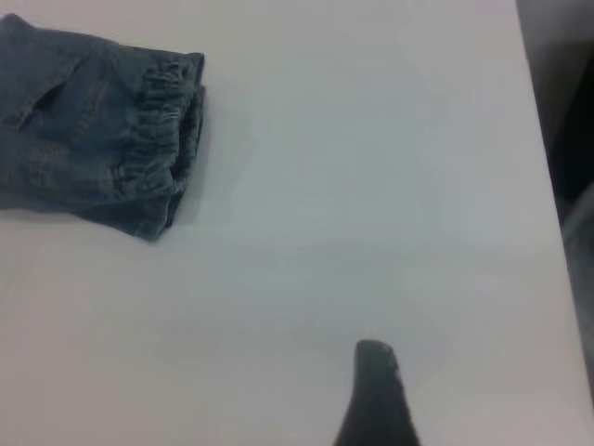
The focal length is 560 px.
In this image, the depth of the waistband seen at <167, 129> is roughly 480 mm.
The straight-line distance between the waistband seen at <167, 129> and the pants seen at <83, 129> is 80 mm.
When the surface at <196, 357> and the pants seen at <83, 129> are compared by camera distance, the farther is the pants seen at <83, 129>.
